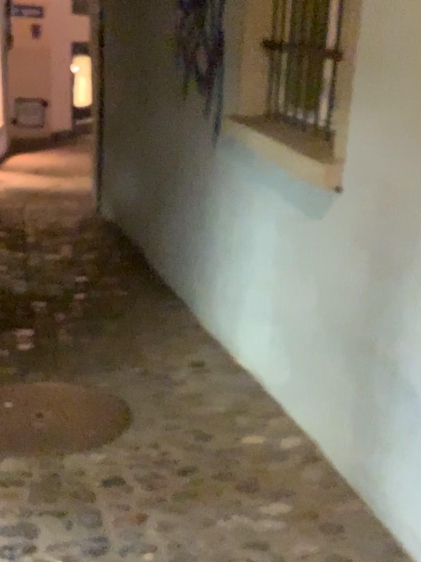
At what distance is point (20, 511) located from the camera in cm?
243

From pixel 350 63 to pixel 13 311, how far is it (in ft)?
8.16

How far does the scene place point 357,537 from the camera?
231 cm

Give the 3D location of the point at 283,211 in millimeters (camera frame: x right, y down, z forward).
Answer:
(304, -288, 3354)

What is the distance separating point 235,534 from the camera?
2350 millimetres

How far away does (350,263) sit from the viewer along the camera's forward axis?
2661 millimetres

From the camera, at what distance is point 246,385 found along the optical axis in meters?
3.49

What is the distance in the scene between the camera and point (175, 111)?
4.95 meters

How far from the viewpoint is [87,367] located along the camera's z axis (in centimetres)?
366

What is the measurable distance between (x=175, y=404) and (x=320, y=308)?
0.76 m

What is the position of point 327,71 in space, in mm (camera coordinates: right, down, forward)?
(426, -762, 2923)

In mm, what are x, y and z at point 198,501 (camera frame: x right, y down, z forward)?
(-39, 697, 2535)

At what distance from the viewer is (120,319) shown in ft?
14.3

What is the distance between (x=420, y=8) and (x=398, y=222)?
59 cm

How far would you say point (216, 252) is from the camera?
423 centimetres
